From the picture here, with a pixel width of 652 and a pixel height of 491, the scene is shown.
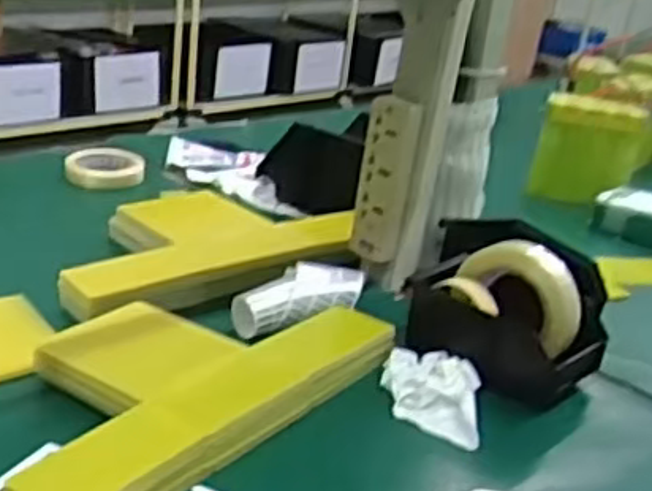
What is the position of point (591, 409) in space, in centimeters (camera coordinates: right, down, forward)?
(25.2, 15.9, 91.9)

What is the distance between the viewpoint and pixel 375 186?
1013mm

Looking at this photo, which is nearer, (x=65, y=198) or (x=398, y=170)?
(x=398, y=170)

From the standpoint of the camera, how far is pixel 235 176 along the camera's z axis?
1331 mm

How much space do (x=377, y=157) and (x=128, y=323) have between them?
1.113 ft

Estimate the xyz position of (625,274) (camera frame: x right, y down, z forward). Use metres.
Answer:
(0.386, 0.042, 1.275)

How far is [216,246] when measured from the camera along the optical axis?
101.5cm

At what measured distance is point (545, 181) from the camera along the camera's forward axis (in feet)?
4.914

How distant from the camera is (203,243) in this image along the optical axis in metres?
1.021

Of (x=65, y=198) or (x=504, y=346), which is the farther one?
(x=65, y=198)

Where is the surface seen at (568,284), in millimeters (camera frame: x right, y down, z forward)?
(216, 37, 873)

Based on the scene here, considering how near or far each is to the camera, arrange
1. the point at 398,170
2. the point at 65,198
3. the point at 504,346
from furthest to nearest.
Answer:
the point at 65,198 → the point at 398,170 → the point at 504,346

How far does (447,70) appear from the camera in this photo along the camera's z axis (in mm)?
981

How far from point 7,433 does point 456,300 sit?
1.476 ft

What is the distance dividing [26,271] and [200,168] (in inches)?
11.86

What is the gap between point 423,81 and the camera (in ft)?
3.240

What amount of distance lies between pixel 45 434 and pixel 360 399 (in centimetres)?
29.1

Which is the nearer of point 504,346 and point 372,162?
point 504,346

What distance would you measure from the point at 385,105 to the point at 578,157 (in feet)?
1.799

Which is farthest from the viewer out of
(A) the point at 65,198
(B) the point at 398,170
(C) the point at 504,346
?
(A) the point at 65,198

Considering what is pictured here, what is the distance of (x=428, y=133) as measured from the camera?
3.319ft

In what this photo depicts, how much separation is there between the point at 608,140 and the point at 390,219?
551 mm

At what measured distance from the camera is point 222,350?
0.812m
